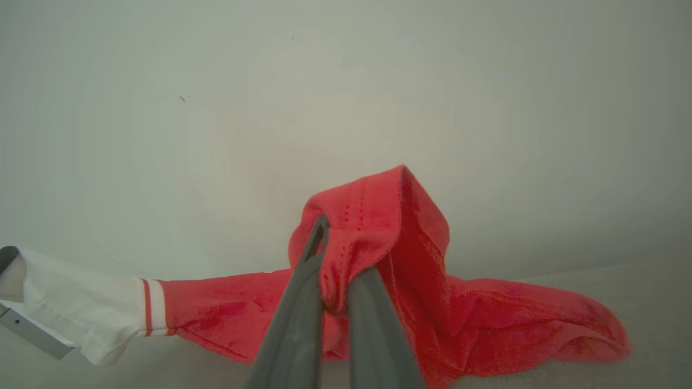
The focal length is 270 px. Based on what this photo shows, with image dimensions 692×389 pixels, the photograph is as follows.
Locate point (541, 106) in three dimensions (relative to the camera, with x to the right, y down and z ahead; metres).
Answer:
(0.186, -0.083, 0.245)

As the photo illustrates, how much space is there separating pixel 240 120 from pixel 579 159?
0.361 meters

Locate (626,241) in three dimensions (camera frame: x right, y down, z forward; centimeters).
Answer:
(34.1, 5.6, 30.4)

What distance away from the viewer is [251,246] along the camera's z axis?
15.50 inches

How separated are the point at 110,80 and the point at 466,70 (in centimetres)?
37.9

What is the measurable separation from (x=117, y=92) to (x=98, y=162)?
4.71 inches

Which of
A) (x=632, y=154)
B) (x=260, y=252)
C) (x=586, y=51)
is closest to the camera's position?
(x=586, y=51)

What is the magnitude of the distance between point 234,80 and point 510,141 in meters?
0.288

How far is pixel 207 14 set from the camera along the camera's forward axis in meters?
0.243

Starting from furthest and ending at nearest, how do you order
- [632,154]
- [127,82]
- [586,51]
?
[127,82]
[632,154]
[586,51]

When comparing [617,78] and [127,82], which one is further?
[127,82]

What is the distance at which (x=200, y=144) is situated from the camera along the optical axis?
31.6cm

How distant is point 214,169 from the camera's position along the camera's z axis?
1.088 ft

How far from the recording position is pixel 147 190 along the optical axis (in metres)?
0.365

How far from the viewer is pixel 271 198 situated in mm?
344

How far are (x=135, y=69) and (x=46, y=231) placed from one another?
0.406m

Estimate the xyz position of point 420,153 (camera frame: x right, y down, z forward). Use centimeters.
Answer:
(8.1, -4.4, 28.6)

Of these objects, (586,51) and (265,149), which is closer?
(586,51)

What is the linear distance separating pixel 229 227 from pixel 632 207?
49.9 cm

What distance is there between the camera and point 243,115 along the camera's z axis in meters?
0.291

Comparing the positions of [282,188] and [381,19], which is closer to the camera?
[381,19]

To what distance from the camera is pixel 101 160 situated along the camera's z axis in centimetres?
34.9

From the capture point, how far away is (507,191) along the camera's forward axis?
0.295 meters
